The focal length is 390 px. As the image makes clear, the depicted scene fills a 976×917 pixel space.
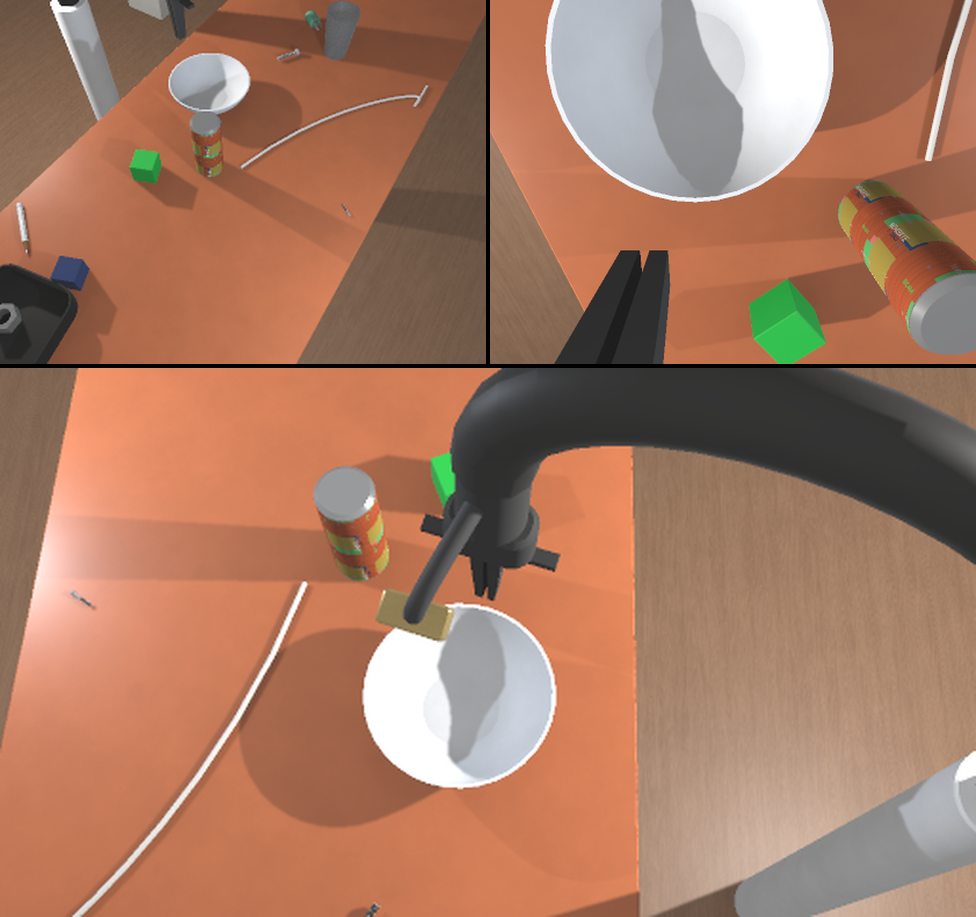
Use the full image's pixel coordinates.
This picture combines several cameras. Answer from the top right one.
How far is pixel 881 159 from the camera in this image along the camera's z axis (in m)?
0.31

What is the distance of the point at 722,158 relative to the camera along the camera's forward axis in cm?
28.2

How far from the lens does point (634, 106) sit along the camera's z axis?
0.28m

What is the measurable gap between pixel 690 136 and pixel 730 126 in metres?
0.03

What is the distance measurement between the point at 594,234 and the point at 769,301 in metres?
0.16

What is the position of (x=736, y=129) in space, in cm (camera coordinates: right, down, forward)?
(0.2, -3.9, 28.7)

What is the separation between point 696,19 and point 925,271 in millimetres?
210

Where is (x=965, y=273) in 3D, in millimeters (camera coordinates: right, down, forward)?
(118, 46, 201)

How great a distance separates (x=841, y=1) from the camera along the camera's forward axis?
268 mm

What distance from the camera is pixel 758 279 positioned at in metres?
0.35

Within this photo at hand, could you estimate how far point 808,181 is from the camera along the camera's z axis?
0.32 meters

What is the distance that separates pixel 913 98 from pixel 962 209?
4.37 inches

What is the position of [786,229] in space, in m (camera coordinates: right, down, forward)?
(0.045, 0.040, 0.334)

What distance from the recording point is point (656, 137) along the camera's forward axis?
0.928 ft

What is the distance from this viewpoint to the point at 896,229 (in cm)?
25.0

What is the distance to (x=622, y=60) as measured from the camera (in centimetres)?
26.7
